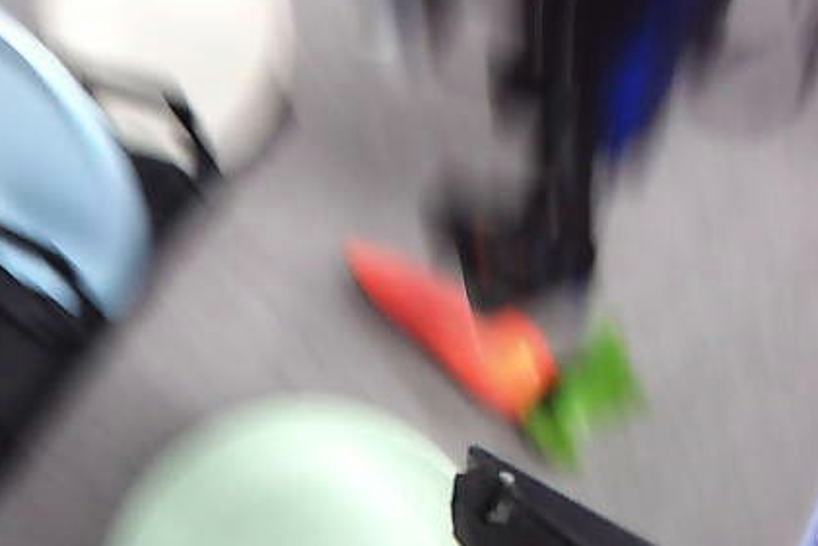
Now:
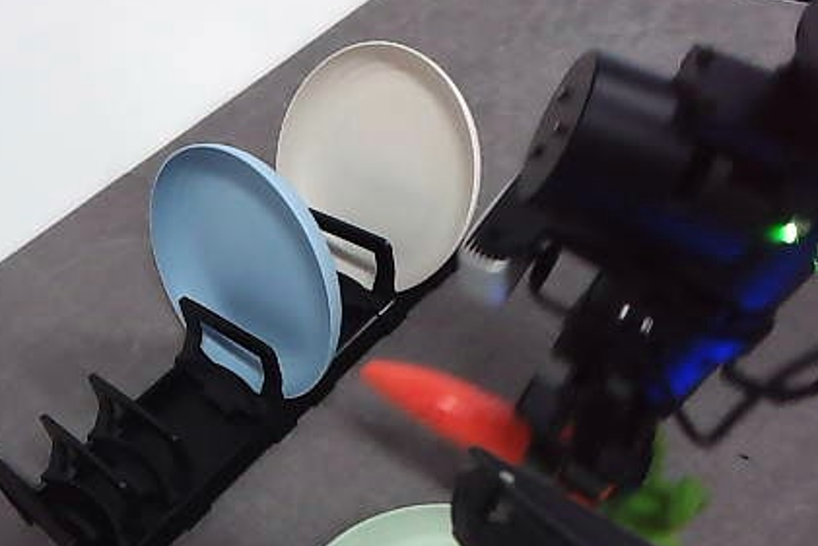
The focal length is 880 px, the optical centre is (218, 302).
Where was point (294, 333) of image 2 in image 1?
[92, 231]
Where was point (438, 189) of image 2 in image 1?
[245, 30]
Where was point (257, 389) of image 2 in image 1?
[68, 308]
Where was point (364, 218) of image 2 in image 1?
[168, 76]
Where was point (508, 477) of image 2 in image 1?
on the gripper
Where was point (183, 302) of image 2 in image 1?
out of view
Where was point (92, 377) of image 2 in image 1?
out of view
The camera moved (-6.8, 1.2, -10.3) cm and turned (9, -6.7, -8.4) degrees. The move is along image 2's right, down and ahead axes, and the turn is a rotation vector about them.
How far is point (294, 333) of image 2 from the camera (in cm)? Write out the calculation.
In image 1: (92, 231)
Lens distortion: small
With the camera's turn undone = (92, 231) rotated by (-9, 6.7, 8.4) degrees = (197, 359)
Disparity in x = 197 − 294 = -97 px
Pixels from centre = 197 − 218 = -21 px
Depth = (focal length × move right − pixels from centre × move ahead) ÷ disparity = (880 × (-6.8) − (-21) × (-10.3)) ÷ (-97) = (-5984 − 216.3) ÷ (-97) = -6200.3 ÷ (-97) = 63.9 cm
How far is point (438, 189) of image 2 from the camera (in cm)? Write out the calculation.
In image 1: (245, 30)
Lens distortion: small
With the camera's turn undone = (245, 30) rotated by (-9, 6.7, 8.4) degrees = (375, 187)
Disparity in x = 375 − 438 = -63 px
Pixels from centre = 375 − 218 = 157 px
Depth = (focal length × move right − pixels from centre × move ahead) ÷ disparity = (880 × (-6.8) − 157 × (-10.3)) ÷ (-63) = (-5984 − (-1617.1)) ÷ (-63) = -4366.9 ÷ (-63) = 69.3 cm
